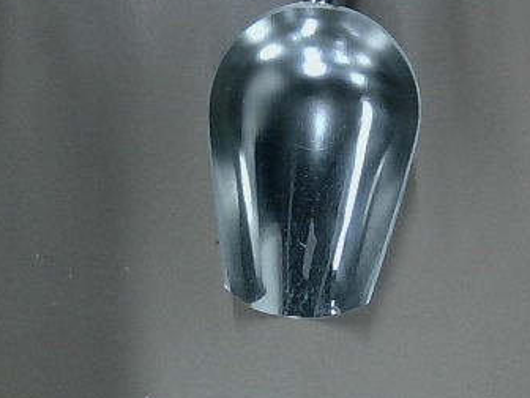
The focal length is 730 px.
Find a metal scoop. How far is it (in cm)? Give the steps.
Pixel: (316, 92)
Edges: (212, 90), (417, 90)
Apparent span = 417 - 212 = 205 px
True span: about 9.2 cm
Depth = focal length * true span / apparent span = 730 * 9.2 / 205 = 32.8 cm
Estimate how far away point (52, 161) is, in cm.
35.6
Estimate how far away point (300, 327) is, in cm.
36.5
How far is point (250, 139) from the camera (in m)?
0.33
